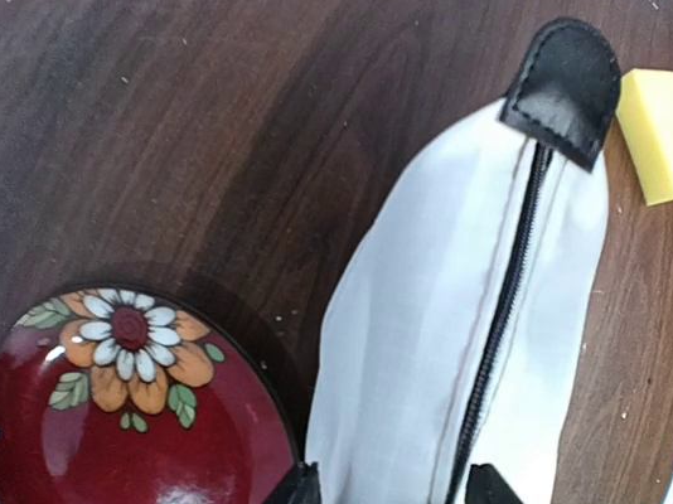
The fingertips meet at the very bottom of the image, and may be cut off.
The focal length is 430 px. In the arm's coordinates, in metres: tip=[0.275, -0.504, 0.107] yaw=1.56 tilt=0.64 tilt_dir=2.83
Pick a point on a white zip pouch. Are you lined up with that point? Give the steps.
White zip pouch: pixel (455, 318)
Where the gripper would land, going straight down: (394, 484)
Gap right in the picture: about 0.010 m
Gap up in the picture: about 0.040 m
Picture right, in the arm's axes = (cos(yaw), sin(yaw)) = (cos(1.56), sin(1.56)) = (0.011, 1.000)
Picture up, in the arm's axes = (-sin(yaw), cos(yaw)) = (-1.000, 0.011)
Move = gap right * picture right + gap up * picture up = 0.010 * (0.011, 1.000) + 0.040 * (-1.000, 0.011) = (-0.040, 0.010) m
New position = tip + move = (0.275, -0.504) + (-0.040, 0.010) = (0.235, -0.494) m
Length of the move = sqrt((-0.040)^2 + 0.010^2) = 0.041 m
Lined up (within 0.02 m)? 0.041 >= 0.02, so no
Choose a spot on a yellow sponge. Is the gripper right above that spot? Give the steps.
Yellow sponge: pixel (664, 122)
Where the gripper would land, going straight down: (394, 484)
Gap right in the picture: about 0.186 m
Gap up in the picture: about 0.161 m
Picture right, in the arm's axes = (cos(yaw), sin(yaw)) = (cos(1.56), sin(1.56)) = (0.011, 1.000)
Picture up, in the arm's axes = (-sin(yaw), cos(yaw)) = (-1.000, 0.011)
Move = gap right * picture right + gap up * picture up = 0.186 * (0.011, 1.000) + 0.161 * (-1.000, 0.011) = (-0.159, 0.188) m
New position = tip + move = (0.275, -0.504) + (-0.159, 0.188) = (0.116, -0.316) m
Length of the move = sqrt((-0.159)^2 + 0.188^2) = 0.246 m
Lined up (within 0.02 m)? 0.246 >= 0.02, so no
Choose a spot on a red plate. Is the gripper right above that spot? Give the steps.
Red plate: pixel (135, 435)
Where the gripper would land, going straight down: (394, 484)
Gap right in the picture: about -0.098 m
Gap up in the picture: about -0.012 m (as if seen from straight overhead; perspective puts the point's pixel above the landing spot)
Picture right, in the arm's axes = (cos(yaw), sin(yaw)) = (cos(1.56), sin(1.56)) = (0.011, 1.000)
Picture up, in the arm's axes = (-sin(yaw), cos(yaw)) = (-1.000, 0.011)
Move = gap right * picture right + gap up * picture up = -0.098 * (0.011, 1.000) + (-0.012) * (-1.000, 0.011) = (0.011, -0.098) m
New position = tip + move = (0.275, -0.504) + (0.011, -0.098) = (0.286, -0.602) m
Length of the move = sqrt(0.011^2 + (-0.098)^2) = 0.099 m
Lined up (within 0.02 m)? 0.099 >= 0.02, so no
